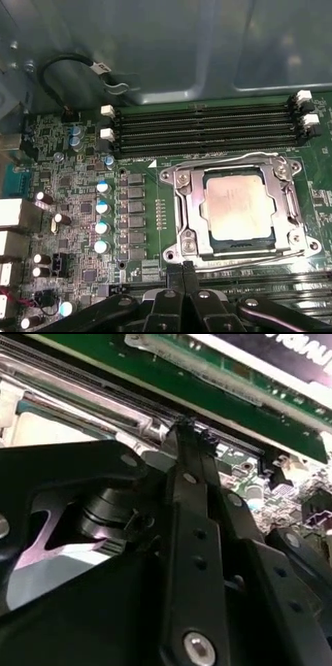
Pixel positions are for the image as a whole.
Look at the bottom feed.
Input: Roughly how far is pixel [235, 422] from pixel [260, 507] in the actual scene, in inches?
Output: roughly 3.8 in
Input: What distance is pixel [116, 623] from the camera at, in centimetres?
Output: It's roughly 7.0 cm from the lens.
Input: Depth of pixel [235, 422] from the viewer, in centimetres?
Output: Close to 12.0 cm.
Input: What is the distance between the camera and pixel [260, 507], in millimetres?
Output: 209 mm or so.
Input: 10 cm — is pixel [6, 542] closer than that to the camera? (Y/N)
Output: Y.
